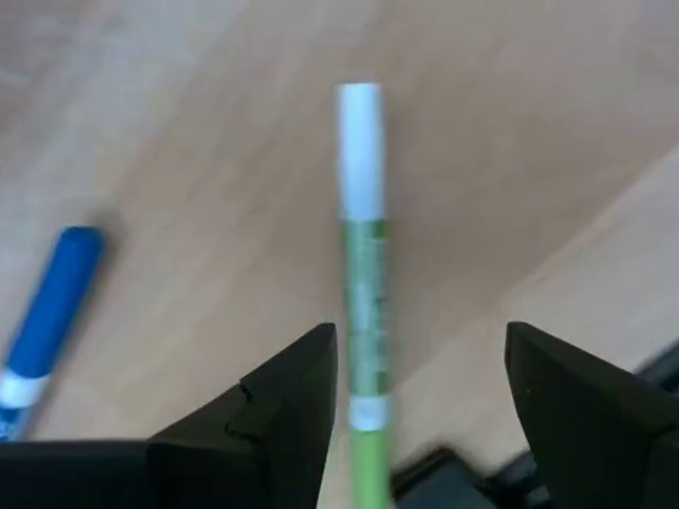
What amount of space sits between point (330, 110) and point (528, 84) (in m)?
0.05

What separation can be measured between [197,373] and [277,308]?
0.04m

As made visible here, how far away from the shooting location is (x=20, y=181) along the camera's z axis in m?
0.13

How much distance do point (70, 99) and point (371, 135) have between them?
7.7cm

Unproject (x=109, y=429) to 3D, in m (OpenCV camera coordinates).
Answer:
(-0.077, 0.059, 0.159)

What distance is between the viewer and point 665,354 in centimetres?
12.2

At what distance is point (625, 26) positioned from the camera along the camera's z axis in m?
0.10

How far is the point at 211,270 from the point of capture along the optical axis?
0.13m

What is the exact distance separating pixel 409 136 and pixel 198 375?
0.317 feet

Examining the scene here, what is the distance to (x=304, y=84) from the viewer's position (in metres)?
0.11

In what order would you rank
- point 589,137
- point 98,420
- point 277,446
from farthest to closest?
1. point 98,420
2. point 589,137
3. point 277,446

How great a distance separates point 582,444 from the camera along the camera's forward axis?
71mm

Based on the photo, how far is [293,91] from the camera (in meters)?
0.11

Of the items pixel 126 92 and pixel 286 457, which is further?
pixel 126 92

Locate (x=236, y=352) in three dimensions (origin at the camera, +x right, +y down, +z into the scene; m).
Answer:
(-0.031, 0.030, 0.141)

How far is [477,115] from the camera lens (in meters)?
0.11

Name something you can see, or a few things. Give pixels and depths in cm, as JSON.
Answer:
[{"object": "green marker", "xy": [367, 283], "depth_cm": 11.7}, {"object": "blue marker", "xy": [40, 332], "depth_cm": 13.4}]
